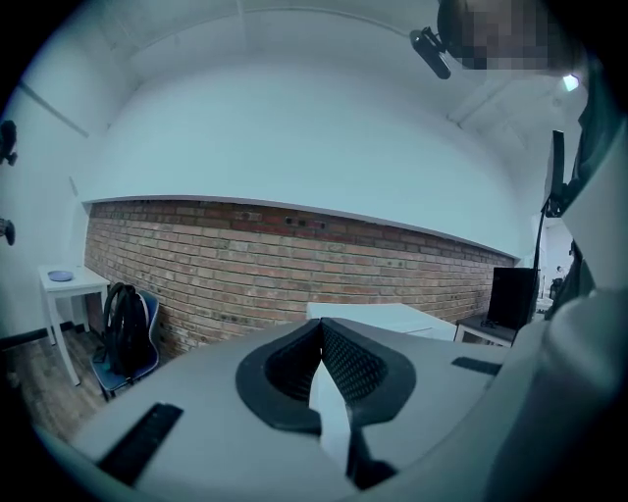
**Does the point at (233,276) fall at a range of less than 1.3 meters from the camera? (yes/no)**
yes

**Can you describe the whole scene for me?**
This is a wide, fisheye view of a room with white upper walls and a band of red-brown brick below. On the left, a small white table holds a round bluish item, and a black backpack sits on a blue chair beside it. A gripper with dark, textured jaws fills the lower middle, while a dark screen and part of a person with a blurred face appear on the right.

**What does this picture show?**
It shows a fisheye view over a gripper with dark jaws, facing a room with a partly brick wall, a small white table and a chair with a black backpack on it.

